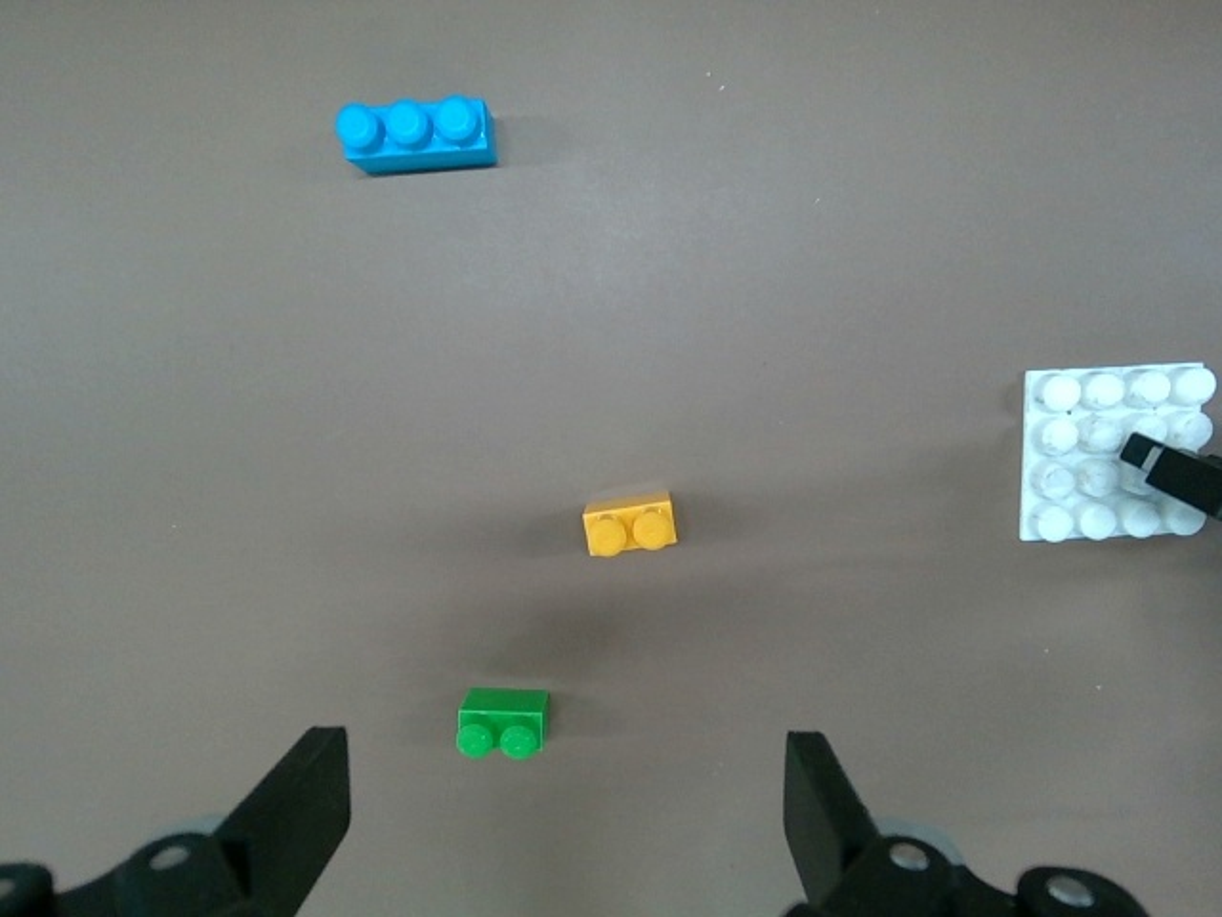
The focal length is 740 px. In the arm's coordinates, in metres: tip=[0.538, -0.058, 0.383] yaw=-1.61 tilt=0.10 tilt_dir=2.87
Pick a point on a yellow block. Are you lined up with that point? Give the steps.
Yellow block: at (631, 524)
Spot straight below the gripper: (615, 452)
Gap right in the image ≈ 0.012 m
Gap up in the image ≈ -0.044 m
Image right, in the arm's axes = (cos(yaw), sin(yaw)) = (cos(-1.61), sin(-1.61)) = (-0.039, -0.999)
Image up, in the arm's axes = (-sin(yaw), cos(yaw)) = (0.999, -0.039)
Move = gap right × image right + gap up × image up = 0.012 × (-0.039, -0.999) + (-0.044) × (0.999, -0.039) = (-0.044, -0.010) m
Target = tip + move = (0.538, -0.058) + (-0.044, -0.010) = (0.494, -0.068) m
Distance to move = √((-0.044)² + (-0.010)²) = 0.045 m
Lined up (within 0.02 m)? 0.045 ≥ 0.02, so no
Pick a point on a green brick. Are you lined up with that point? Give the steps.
Green brick: at (499, 717)
Spot straight below the gripper: (615, 452)
Gap right in the image ≈ -0.088 m
Gap up in the image ≈ -0.188 m
Image right, in the arm's axes = (cos(yaw), sin(yaw)) = (cos(-1.61), sin(-1.61)) = (-0.039, -0.999)
Image up, in the arm's axes = (-sin(yaw), cos(yaw)) = (0.999, -0.039)
Move = gap right × image right + gap up × image up = -0.088 × (-0.039, -0.999) + (-0.188) × (0.999, -0.039) = (-0.184, 0.095) m
Target = tip + move = (0.538, -0.058) + (-0.184, 0.095) = (0.354, 0.037) m
Distance to move = √((-0.184)² + 0.095²) = 0.207 m
Lined up (within 0.02 m)? 0.207 ≥ 0.02, so no
